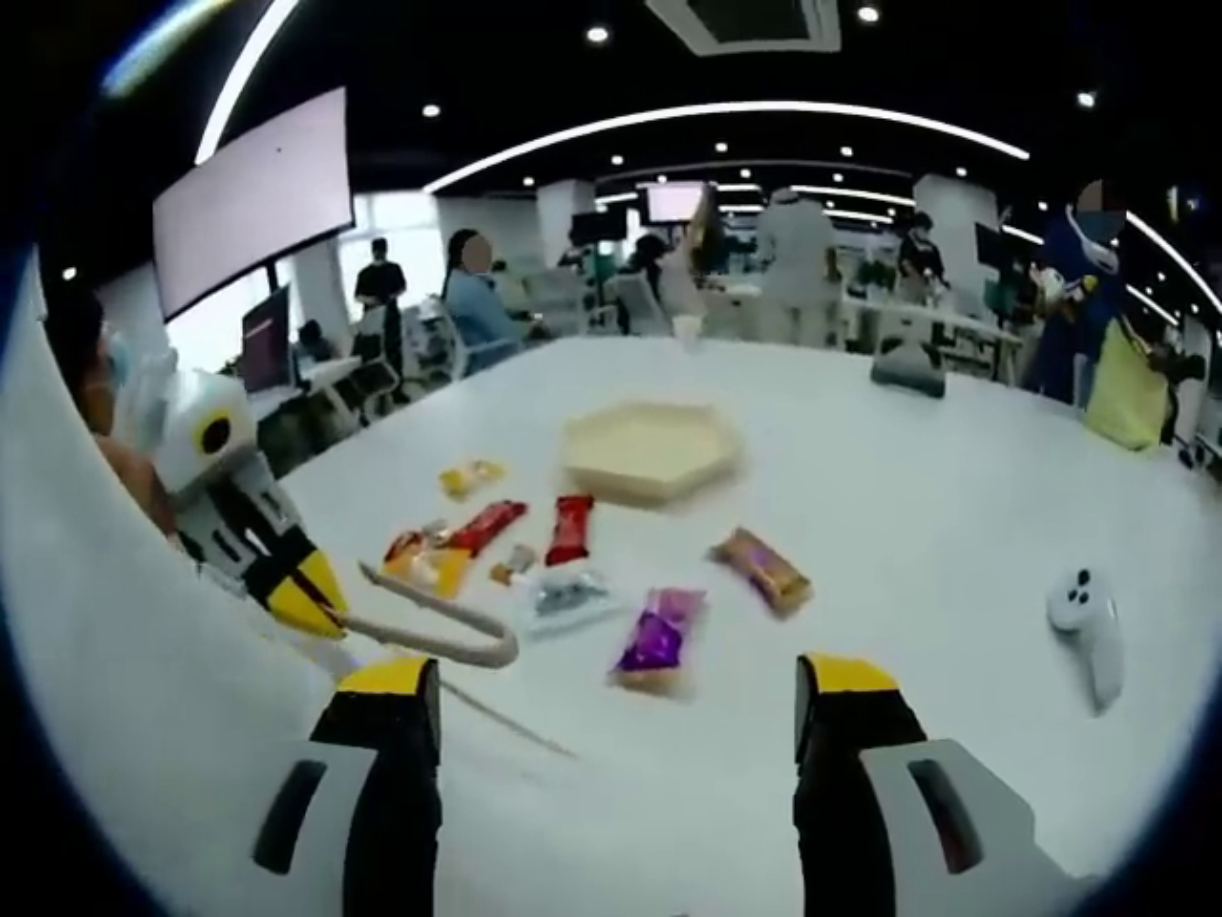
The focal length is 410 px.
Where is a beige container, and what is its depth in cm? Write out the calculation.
Location: (634, 453)
Edges: (564, 452), (741, 452)
Apparent size = 741 - 564 = 177 px
Actual size ≈ 19.8 cm
Depth = focal length × actual size / apparent size = 410 × 19.8 / 177 = 45.9 cm
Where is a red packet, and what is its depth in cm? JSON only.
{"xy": [569, 533], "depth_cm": 33.8}
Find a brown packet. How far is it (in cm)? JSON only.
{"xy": [774, 577], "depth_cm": 26.8}
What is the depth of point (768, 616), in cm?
25.5
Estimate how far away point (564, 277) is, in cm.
255.0
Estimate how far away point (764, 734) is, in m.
0.18
